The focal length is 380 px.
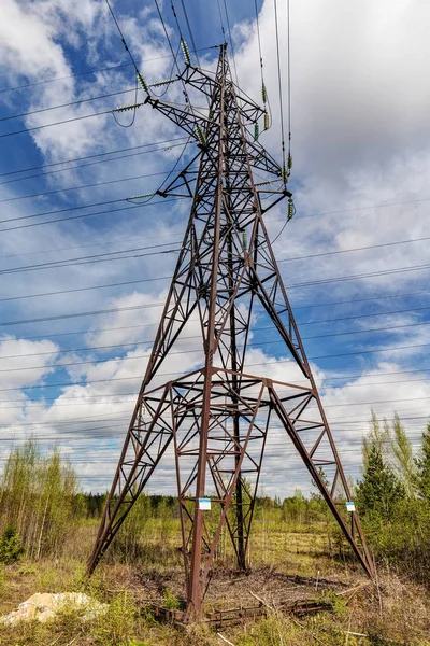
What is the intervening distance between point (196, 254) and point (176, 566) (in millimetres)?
15066

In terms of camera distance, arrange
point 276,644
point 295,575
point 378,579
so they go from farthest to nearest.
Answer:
point 295,575
point 378,579
point 276,644

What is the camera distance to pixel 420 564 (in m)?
15.2

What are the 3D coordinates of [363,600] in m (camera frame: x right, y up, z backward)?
(3.77, -7.01, -9.73)

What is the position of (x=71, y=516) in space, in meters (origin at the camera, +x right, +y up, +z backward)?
(-11.19, -15.04, -29.95)

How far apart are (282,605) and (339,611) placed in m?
1.25

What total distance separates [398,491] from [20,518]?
97.0 ft

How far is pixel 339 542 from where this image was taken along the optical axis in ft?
93.2

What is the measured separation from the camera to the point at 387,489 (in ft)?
108

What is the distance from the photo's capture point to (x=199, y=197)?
1408 centimetres

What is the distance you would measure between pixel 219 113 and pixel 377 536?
21287mm

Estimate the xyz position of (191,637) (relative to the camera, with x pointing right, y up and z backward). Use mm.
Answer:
(-435, -5913, -7227)

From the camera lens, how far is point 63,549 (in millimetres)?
25859

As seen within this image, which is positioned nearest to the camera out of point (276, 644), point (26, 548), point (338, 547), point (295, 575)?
point (276, 644)

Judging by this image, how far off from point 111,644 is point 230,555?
22.0 metres

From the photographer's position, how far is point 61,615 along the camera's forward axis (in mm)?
8258

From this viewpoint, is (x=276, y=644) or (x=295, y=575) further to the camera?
(x=295, y=575)

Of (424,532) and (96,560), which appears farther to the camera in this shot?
(424,532)

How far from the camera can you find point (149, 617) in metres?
8.38

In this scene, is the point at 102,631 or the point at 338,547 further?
the point at 338,547

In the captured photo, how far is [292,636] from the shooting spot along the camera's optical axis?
714cm

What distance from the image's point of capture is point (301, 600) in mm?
9180

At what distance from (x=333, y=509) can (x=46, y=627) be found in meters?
7.46
